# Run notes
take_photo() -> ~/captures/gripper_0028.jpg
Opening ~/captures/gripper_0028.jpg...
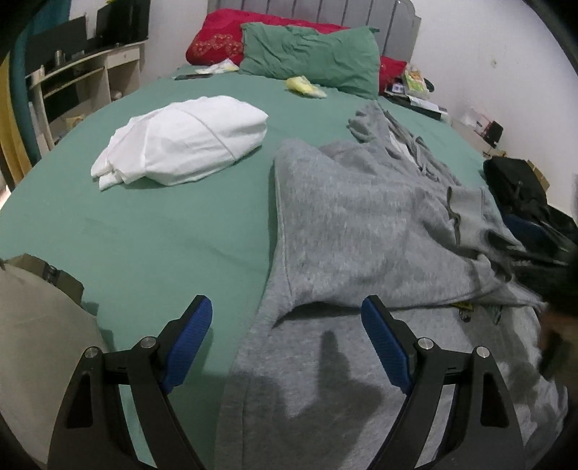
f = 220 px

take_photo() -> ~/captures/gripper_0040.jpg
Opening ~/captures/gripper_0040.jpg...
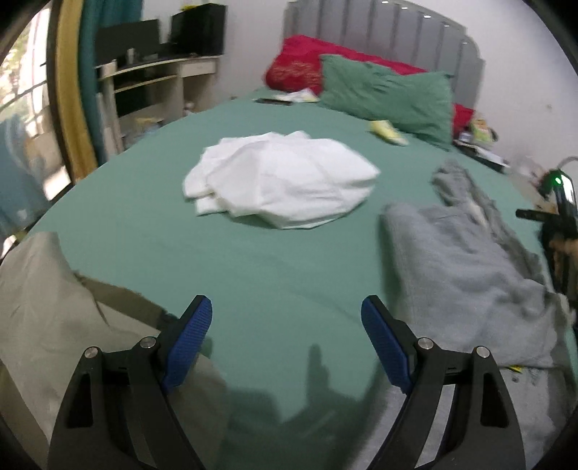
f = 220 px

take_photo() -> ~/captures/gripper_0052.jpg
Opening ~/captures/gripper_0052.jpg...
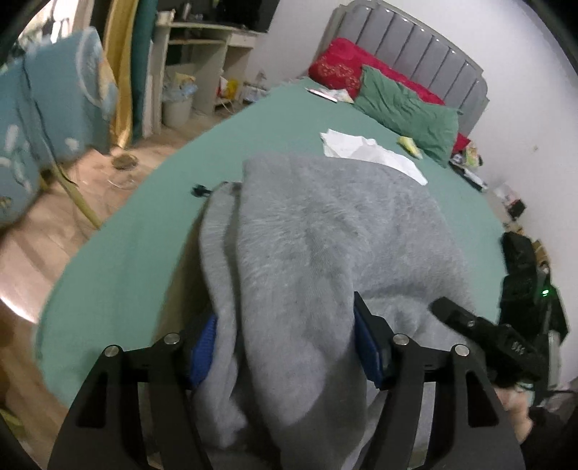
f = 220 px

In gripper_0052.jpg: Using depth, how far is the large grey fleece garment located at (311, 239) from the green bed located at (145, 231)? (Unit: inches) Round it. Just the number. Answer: 8
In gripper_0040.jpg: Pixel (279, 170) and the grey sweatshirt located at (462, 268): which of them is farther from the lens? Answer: pixel (279, 170)
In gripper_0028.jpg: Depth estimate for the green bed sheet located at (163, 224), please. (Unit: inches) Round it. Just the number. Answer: 8
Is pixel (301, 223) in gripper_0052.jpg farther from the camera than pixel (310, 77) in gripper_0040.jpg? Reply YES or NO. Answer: NO.
